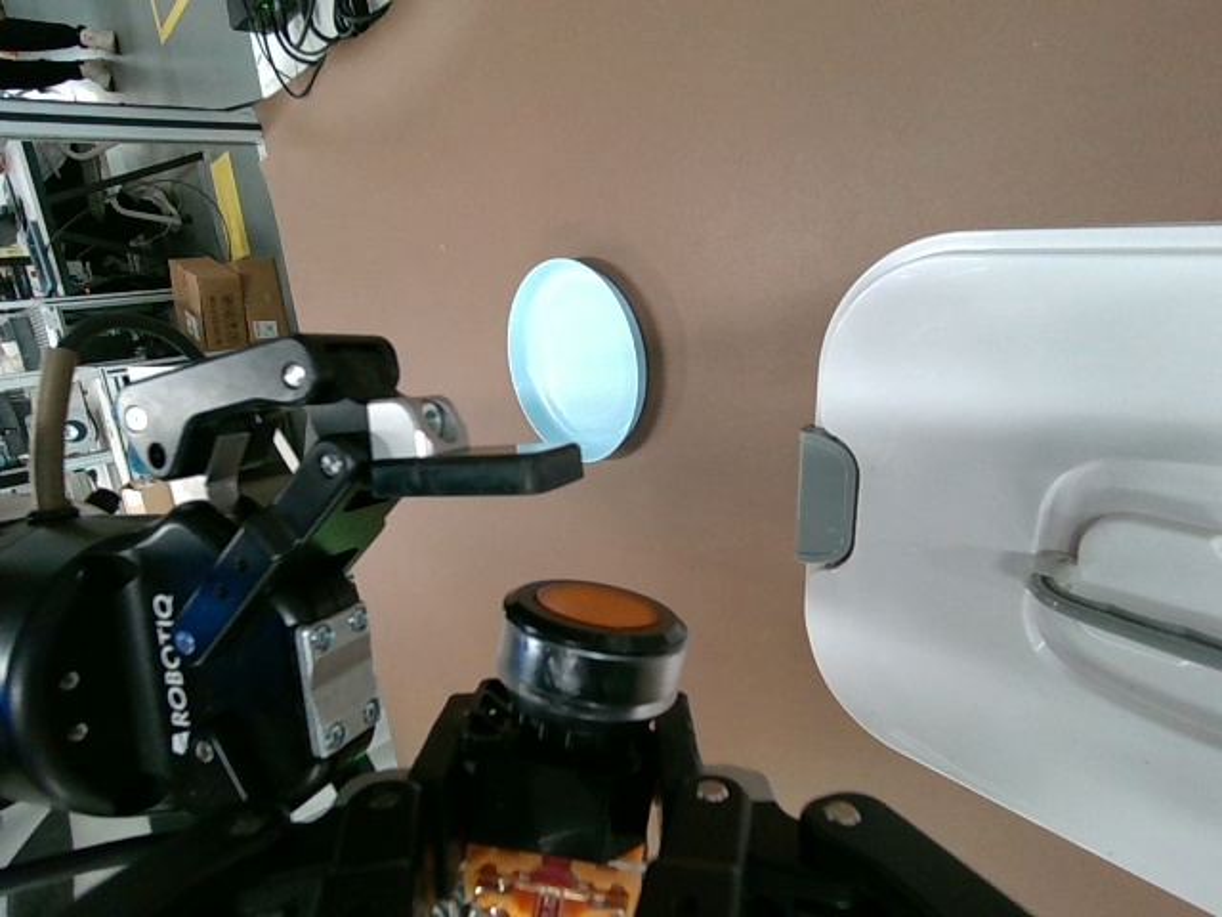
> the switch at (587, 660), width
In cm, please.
3.3 centimetres.
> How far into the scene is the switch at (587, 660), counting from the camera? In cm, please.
12.5 centimetres.
